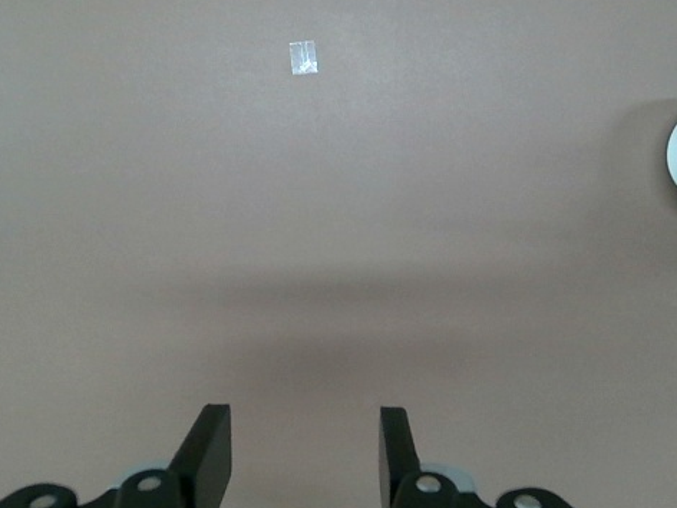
- Estimate the sideways and vertical offset of the small pale scrap at (303,60) from the gripper's line of sight.
- left by 24 millimetres / up by 187 millimetres
- Compute the distance along the gripper's forward axis from the finger tips to the small pale scrap at (303,60).
- about 384 millimetres
